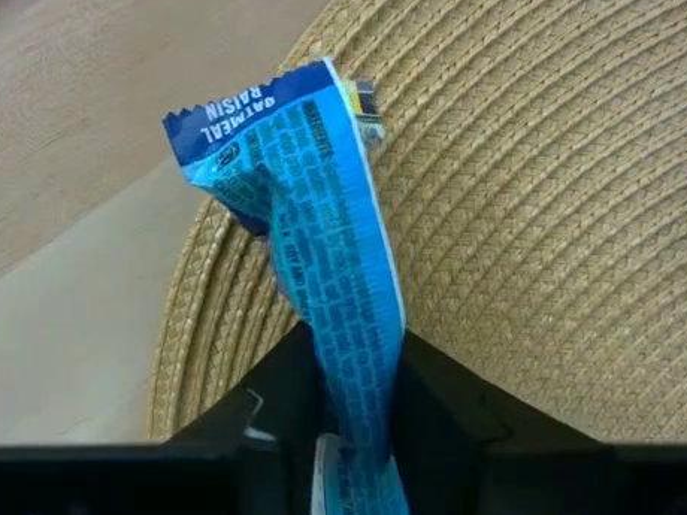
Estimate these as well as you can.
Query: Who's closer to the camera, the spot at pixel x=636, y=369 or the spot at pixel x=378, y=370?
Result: The spot at pixel x=378, y=370
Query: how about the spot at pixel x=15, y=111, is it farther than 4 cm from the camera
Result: Yes
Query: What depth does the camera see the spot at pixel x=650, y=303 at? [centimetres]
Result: 11.2 cm
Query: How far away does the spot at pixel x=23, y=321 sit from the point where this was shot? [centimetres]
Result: 11.3 cm
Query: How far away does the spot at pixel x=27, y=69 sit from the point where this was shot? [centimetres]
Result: 10.1 cm
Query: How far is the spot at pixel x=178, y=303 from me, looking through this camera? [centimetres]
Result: 11.2 cm
